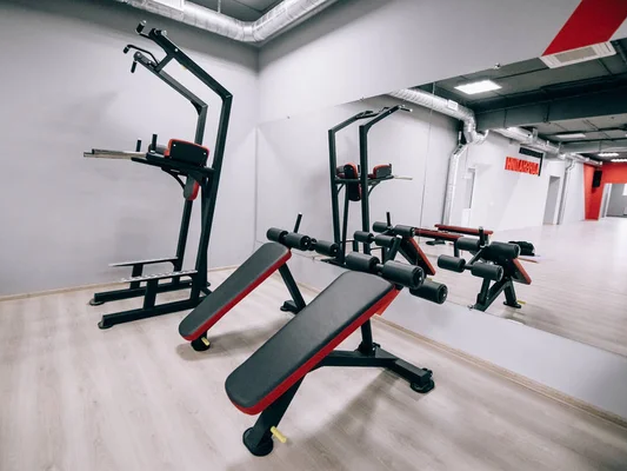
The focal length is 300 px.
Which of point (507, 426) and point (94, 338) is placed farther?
point (94, 338)

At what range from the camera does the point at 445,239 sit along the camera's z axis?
9.31ft

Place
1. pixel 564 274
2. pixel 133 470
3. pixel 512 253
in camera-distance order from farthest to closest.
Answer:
pixel 564 274
pixel 512 253
pixel 133 470

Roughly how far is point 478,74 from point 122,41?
3.46 metres

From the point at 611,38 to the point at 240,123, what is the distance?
145 inches

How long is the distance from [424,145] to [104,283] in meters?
3.66

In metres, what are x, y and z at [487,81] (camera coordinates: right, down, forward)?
(1.27, -1.12, 2.26)

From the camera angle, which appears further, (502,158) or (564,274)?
(564,274)

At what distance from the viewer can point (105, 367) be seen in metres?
1.92

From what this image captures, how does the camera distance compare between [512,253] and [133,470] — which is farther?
[512,253]

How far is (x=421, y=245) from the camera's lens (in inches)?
120

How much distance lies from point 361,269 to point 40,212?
3209 mm

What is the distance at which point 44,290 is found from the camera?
3021 mm

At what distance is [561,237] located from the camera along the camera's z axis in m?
3.51

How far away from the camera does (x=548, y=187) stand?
9.94ft

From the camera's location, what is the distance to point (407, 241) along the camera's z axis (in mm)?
2939

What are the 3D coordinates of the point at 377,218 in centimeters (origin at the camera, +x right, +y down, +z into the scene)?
(67, -18, 326)

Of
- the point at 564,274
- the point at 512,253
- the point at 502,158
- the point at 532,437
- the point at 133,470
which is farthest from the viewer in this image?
the point at 564,274

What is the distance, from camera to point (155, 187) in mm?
3568

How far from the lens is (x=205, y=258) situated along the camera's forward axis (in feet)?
9.10

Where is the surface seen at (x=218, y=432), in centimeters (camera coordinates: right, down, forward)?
(-47, 97, 148)

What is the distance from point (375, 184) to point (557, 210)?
1.92 m

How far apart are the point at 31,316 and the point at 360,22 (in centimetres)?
398
